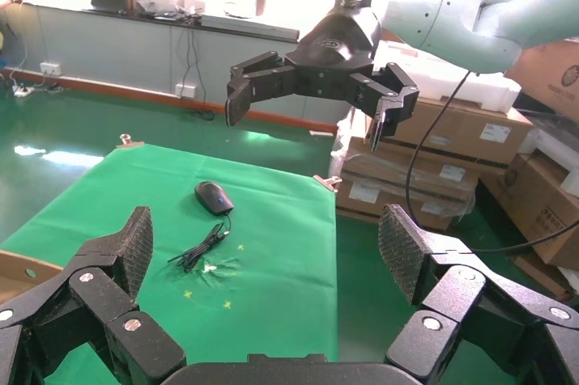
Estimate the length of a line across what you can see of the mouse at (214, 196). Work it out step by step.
True size ≈ 6.2 cm
Opposite edges: (203, 206), (224, 189)
Size in the image = √((224 - 203)² + (206 - 189)²) = 27 px
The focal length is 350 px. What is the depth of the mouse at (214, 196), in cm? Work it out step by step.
Distance from the camera = focal length × true size / size in the image = 350 × 6.2 / 27 = 80.4 cm
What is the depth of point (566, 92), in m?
1.689
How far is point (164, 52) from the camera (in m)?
3.069
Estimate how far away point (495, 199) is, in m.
1.993
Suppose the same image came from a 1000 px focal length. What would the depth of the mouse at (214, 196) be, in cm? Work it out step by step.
Distance from the camera = focal length × true size / size in the image = 1000 × 6.2 / 27 = 229.6 cm
